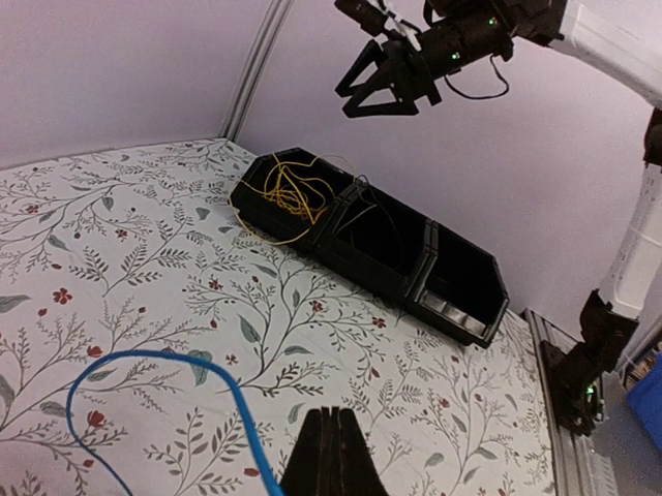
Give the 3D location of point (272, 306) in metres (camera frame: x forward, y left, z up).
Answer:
(0.333, 0.054, -0.060)

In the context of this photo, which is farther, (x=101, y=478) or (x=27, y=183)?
(x=27, y=183)

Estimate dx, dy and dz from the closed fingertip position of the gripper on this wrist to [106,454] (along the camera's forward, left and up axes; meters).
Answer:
(0.057, 0.129, -0.070)

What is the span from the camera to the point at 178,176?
469 mm

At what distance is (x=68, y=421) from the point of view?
153 mm

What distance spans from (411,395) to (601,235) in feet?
1.68

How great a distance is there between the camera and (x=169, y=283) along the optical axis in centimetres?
29.4

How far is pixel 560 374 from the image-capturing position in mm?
412

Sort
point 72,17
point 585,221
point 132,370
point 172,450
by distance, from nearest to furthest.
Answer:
point 172,450
point 132,370
point 72,17
point 585,221

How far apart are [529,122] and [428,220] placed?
0.886ft

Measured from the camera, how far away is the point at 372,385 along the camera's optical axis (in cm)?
29.7

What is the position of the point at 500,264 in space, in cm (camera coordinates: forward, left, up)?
(61.9, -32.8, -3.9)

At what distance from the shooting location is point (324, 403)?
259mm

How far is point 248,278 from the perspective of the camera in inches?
13.85

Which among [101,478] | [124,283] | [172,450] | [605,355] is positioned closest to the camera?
[101,478]

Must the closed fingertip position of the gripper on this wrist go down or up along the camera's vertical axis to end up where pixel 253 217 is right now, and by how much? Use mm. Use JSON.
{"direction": "up", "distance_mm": 83}

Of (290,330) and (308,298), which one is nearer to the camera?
(290,330)

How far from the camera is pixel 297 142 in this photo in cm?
70.3

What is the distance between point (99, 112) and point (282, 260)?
357 millimetres

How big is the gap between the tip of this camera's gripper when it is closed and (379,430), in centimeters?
19.4

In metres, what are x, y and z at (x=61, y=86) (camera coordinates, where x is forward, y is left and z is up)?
(0.338, 0.349, 0.206)

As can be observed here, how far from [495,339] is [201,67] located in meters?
0.67

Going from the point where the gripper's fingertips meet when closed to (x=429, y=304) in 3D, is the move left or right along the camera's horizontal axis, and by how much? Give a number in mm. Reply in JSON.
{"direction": "right", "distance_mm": 116}

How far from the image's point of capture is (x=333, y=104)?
652 millimetres

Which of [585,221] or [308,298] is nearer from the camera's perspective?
[308,298]

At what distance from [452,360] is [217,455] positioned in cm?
28.7

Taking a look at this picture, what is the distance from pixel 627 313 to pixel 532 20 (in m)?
0.37
